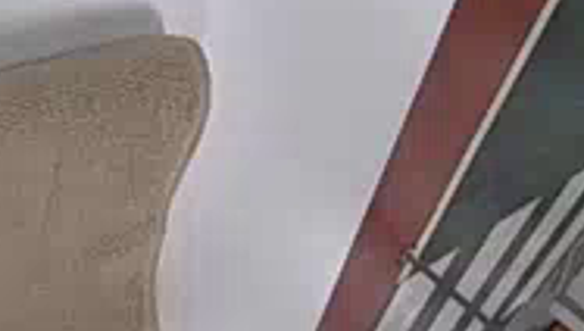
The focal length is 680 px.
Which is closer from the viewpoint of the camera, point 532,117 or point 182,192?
point 182,192

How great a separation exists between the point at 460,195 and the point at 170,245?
3454mm

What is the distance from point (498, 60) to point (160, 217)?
283.7cm

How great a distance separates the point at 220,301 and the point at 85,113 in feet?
0.90

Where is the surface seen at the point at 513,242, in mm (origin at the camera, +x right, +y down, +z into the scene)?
(1542, 562, 5165)

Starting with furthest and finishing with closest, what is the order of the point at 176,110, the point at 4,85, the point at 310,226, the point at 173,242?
the point at 310,226 > the point at 173,242 > the point at 176,110 > the point at 4,85

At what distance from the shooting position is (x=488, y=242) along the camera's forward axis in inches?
185.80

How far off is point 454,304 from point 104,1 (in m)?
5.12

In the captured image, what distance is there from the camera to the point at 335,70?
1.509ft

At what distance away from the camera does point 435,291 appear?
4622mm

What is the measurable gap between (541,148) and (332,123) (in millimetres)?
3975

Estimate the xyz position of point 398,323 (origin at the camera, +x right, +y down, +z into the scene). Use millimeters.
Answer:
(661, 1020, 4469)

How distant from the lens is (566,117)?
13.690ft

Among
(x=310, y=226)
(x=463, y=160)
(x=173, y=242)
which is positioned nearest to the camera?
(x=173, y=242)

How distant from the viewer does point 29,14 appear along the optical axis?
0.27m

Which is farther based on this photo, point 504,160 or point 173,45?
point 504,160

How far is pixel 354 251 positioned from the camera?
328.4cm

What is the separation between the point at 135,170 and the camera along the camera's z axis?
0.36 meters

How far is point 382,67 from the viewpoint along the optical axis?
49.8 centimetres

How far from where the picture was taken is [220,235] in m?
0.48

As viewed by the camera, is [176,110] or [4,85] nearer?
[4,85]

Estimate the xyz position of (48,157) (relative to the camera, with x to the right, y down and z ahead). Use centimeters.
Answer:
(-11.7, -0.4, 31.2)

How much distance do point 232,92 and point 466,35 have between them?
96.55 inches
